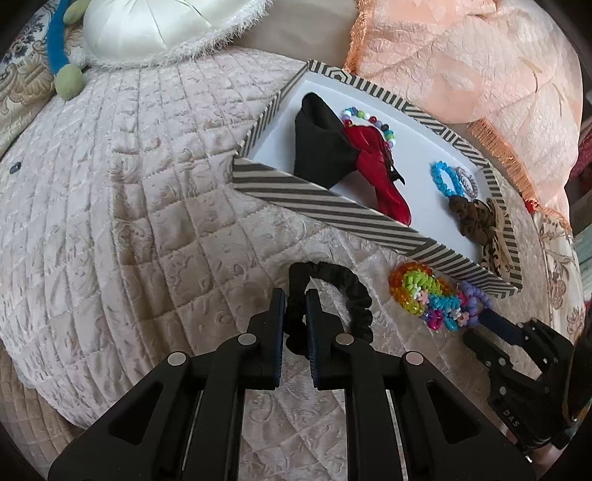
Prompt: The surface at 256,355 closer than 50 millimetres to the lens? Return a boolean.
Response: False

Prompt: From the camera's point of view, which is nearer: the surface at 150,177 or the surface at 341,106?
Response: The surface at 150,177.

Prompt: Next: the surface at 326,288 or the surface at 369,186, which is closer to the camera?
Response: The surface at 326,288.

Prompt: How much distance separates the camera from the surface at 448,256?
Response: ~150 millimetres.

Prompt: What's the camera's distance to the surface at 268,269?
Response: ~145 millimetres.

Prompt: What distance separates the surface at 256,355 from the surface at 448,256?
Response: ~159 millimetres.

